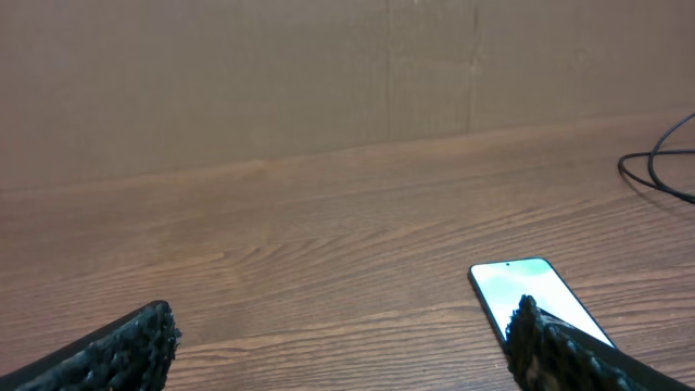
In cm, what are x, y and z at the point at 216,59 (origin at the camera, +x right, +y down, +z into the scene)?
(-20.1, -20.9, 53.5)

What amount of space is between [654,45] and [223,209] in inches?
30.48

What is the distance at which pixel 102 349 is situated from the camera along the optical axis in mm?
69

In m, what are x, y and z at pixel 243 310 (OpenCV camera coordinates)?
(-0.095, 0.104, 0.321)

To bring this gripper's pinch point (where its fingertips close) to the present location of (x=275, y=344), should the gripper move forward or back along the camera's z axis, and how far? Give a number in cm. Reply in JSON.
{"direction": "forward", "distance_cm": 19.1}

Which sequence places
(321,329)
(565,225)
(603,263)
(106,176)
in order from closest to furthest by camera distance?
(321,329), (603,263), (565,225), (106,176)

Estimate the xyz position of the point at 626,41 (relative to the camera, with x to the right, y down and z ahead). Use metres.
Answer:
(0.481, -0.268, 0.604)

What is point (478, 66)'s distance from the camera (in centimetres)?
59.2

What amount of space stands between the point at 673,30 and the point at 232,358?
2.765 feet

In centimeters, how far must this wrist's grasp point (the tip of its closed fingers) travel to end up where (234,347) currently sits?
23.1

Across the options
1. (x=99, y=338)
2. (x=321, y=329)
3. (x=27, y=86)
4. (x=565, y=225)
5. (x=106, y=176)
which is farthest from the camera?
(x=106, y=176)

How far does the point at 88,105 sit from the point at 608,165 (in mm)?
778

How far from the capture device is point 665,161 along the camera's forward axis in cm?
49.3

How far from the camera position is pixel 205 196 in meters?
0.517

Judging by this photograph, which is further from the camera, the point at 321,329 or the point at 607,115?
the point at 607,115

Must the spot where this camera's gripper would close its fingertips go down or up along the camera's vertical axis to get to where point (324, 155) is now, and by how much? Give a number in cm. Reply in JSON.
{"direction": "up", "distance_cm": 10.3}

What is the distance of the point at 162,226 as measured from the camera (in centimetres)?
45.6

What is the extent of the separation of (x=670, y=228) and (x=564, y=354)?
0.416 m

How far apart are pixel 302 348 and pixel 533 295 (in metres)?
0.198

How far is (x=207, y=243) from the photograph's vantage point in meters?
0.414

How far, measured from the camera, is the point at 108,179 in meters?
0.598

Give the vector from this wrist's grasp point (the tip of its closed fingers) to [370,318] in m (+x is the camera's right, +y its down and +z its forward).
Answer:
(0.020, 0.071, 0.205)

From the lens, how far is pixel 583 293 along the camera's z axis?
11.97 inches

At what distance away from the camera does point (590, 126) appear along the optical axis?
2.040ft

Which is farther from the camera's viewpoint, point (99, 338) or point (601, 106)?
point (601, 106)

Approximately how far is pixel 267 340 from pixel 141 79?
45.7 centimetres

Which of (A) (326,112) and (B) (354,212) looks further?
(A) (326,112)
